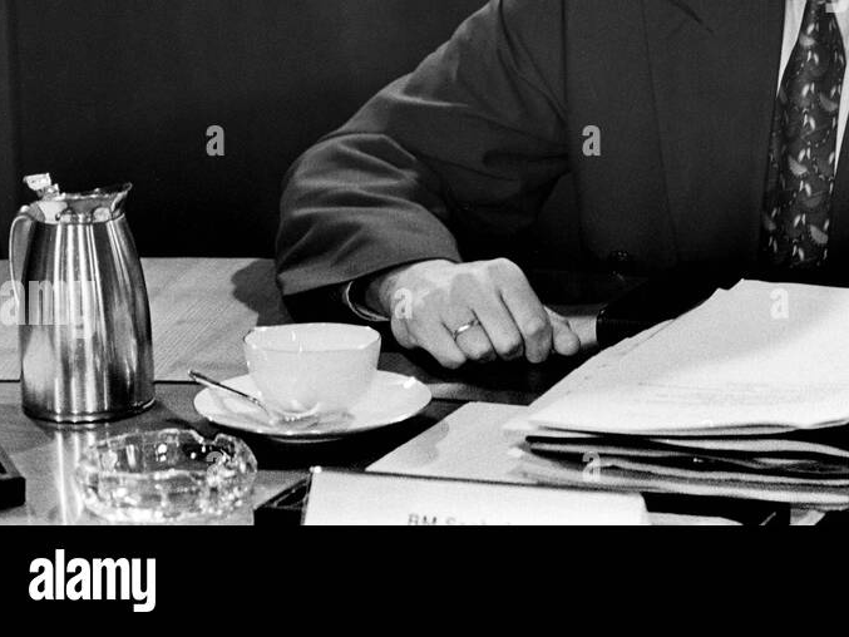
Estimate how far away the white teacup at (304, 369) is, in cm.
303.0
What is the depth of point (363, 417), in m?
3.05
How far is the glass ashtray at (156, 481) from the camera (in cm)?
291.0
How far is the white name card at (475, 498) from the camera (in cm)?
288.2
